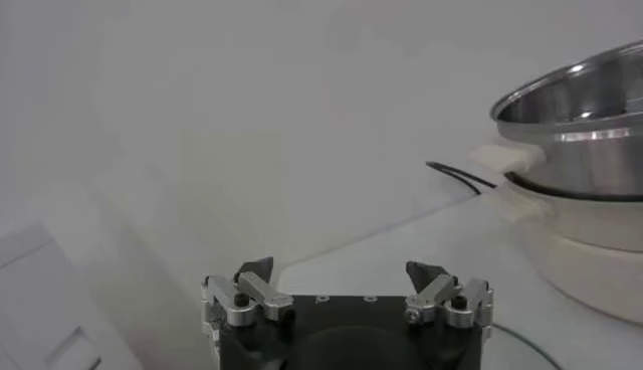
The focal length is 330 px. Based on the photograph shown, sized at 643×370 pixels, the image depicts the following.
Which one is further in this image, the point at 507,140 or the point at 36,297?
the point at 36,297

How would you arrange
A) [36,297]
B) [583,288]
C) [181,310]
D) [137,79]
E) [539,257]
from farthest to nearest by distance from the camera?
[181,310], [137,79], [36,297], [539,257], [583,288]

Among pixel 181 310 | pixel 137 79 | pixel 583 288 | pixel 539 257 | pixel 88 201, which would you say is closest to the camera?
pixel 583 288

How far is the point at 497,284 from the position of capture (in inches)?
18.04

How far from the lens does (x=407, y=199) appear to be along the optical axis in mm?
705

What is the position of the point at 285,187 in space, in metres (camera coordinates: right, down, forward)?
(-0.077, 0.002, 0.681)

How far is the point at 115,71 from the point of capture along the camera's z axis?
59.4 centimetres

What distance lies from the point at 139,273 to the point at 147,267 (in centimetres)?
2.4

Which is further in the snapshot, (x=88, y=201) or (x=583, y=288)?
(x=88, y=201)

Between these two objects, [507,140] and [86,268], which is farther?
[86,268]

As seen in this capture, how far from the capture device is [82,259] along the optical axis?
0.697 m

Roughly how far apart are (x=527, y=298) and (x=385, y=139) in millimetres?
367

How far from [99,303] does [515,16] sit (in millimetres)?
1027

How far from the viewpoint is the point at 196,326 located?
2.514ft

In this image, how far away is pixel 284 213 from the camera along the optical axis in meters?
0.699

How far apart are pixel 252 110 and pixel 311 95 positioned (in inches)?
4.59

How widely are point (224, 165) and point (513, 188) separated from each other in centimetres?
50.4

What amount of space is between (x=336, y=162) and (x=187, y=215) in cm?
32.7

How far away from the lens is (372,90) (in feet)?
2.076

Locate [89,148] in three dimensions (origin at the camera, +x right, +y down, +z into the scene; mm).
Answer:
(-449, -73, 630)

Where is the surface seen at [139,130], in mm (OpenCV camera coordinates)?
(-351, -107, 627)

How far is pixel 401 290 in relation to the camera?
1.710 feet

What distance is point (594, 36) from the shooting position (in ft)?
2.010
